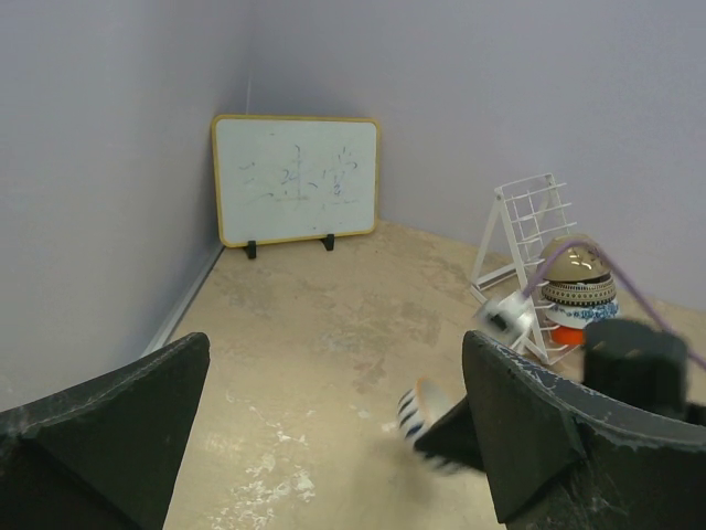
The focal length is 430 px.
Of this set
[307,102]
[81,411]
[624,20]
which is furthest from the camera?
[307,102]

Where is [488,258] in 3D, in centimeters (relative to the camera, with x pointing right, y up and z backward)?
(27.1, 2.0, -89.7)

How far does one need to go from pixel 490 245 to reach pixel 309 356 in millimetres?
489

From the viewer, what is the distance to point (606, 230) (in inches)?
33.64

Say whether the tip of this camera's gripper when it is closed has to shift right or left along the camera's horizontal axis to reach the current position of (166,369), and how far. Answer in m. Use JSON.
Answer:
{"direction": "left", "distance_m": 0.045}

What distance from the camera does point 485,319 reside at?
1.254ft

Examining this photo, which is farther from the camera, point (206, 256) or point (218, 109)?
point (206, 256)

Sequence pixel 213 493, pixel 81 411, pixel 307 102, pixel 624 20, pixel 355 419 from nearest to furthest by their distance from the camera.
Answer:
pixel 81 411, pixel 213 493, pixel 355 419, pixel 624 20, pixel 307 102

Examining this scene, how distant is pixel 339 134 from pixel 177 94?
303 millimetres

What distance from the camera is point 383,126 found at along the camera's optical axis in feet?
2.574

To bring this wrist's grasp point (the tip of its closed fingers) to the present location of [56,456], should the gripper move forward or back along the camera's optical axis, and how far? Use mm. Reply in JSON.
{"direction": "back", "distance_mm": 73}

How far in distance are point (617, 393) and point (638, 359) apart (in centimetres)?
3.3

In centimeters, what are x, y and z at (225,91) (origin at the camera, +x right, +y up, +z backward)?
(-20.7, 27.6, -66.3)

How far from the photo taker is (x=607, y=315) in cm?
66.9

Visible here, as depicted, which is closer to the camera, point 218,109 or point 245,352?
point 245,352

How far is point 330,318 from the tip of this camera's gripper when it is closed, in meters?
0.547

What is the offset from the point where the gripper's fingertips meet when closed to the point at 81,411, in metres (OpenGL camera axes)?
(-0.046, -0.003, 0.066)

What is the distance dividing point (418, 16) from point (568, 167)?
0.378 metres

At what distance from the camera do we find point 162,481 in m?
0.114

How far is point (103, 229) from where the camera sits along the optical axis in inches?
17.34

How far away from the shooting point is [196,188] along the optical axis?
0.653 metres

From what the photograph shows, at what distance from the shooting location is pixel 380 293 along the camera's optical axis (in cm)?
75.7

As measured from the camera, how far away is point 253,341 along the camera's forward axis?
0.629m

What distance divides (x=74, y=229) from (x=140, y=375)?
36.7 centimetres

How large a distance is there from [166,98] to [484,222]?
0.632m

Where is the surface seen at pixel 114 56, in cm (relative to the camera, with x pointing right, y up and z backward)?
(-22.2, 19.2, -38.5)
